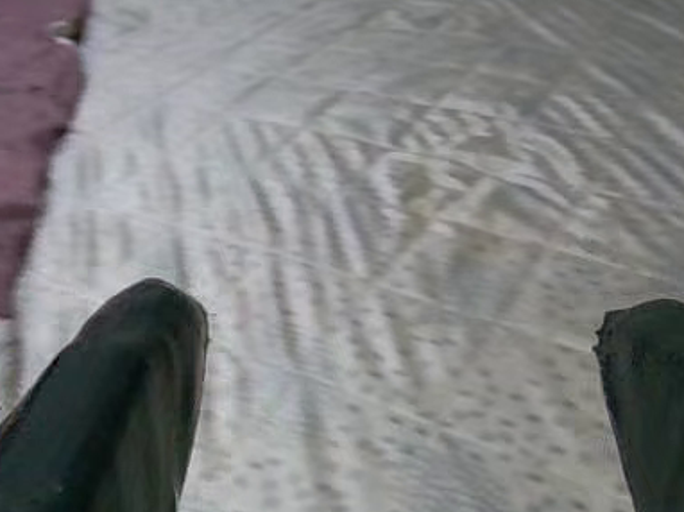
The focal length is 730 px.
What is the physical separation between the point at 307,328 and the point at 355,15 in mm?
594

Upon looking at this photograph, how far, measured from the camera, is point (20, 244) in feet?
1.876

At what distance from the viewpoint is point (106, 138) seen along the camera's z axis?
729 mm

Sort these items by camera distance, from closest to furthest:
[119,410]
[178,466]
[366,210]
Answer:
[119,410] → [178,466] → [366,210]

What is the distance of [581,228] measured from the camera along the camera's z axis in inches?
22.27

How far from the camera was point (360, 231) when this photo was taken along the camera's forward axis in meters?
0.579

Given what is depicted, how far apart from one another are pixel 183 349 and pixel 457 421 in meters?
0.356

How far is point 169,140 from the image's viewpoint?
71.9cm

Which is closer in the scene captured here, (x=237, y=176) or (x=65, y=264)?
(x=65, y=264)

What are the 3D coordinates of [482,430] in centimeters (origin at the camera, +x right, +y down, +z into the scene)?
(8.1, 10.1, 41.6)

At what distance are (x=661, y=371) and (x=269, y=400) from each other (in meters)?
0.378

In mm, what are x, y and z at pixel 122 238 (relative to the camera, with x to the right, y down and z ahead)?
(-177, -13, 590)

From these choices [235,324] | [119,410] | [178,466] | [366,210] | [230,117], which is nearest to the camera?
[119,410]

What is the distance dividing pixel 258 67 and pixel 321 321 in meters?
0.439

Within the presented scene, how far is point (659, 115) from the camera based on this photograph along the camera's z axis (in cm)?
70.5

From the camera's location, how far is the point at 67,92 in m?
0.789

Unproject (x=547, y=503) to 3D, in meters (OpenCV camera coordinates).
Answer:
(0.107, 0.130, 0.375)

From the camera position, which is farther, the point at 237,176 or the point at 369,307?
the point at 237,176

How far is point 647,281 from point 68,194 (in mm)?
483

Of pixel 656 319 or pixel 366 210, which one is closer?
pixel 656 319

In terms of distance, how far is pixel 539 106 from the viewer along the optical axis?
73.1 centimetres

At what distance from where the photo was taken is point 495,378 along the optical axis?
0.447 meters

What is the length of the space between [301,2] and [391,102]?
0.335m
